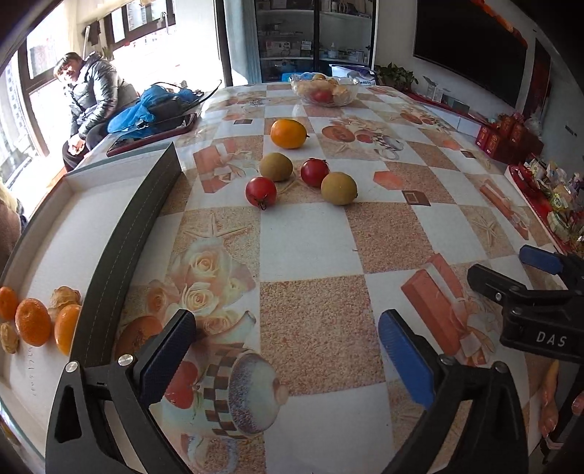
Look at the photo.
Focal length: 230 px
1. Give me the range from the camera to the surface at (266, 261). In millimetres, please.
The distance from the camera to the surface at (266, 261) is 138 millimetres.
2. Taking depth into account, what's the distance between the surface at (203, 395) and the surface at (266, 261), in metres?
The surface at (203, 395) and the surface at (266, 261) sit about 0.087 metres from each other.
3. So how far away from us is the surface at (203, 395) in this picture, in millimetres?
The surface at (203, 395) is at a depth of 89 millimetres.
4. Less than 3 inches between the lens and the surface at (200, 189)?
no
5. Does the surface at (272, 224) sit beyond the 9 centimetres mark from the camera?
yes
